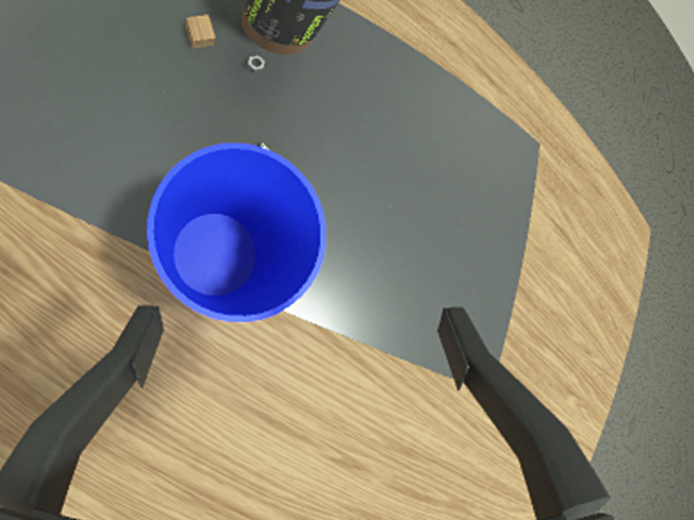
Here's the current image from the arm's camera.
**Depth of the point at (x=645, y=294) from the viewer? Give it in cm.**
The point at (x=645, y=294) sits about 187.9 centimeters away.

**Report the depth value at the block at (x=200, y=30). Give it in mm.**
293 millimeters, roughly.

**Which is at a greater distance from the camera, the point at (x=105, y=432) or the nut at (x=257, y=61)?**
Farther: the nut at (x=257, y=61)

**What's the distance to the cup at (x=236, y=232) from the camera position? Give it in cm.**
Somewhere near 29.3 centimeters.

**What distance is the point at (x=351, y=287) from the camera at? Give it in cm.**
About 33.2 centimeters.

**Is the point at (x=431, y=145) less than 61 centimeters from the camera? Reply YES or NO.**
YES.

